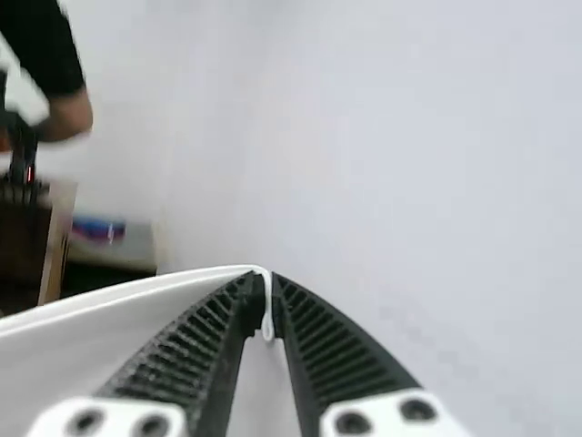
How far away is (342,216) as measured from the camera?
24.51 inches

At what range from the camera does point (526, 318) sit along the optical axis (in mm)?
398

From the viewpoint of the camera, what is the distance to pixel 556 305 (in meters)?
0.378

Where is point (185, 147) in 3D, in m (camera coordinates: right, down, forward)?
(-0.295, -0.189, 1.211)

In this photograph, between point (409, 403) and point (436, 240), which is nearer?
point (409, 403)

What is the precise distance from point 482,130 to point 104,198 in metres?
1.096

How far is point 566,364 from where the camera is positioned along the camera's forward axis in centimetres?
36.4

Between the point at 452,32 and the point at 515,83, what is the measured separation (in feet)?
0.388

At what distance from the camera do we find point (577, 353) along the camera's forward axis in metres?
0.358

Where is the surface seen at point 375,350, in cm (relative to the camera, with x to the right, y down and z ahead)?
(2.0, 3.1, 9.4)

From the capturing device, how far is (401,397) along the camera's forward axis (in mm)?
77

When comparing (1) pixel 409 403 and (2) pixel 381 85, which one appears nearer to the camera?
(1) pixel 409 403

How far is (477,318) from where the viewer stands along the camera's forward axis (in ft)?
1.425

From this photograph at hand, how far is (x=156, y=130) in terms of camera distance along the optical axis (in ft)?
4.107

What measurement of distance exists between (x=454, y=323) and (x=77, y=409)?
45.1cm

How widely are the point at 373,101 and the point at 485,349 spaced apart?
0.359m

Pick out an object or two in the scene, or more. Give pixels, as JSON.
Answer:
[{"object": "white shirt", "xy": [101, 346]}]

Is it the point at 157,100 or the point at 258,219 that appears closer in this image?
the point at 258,219
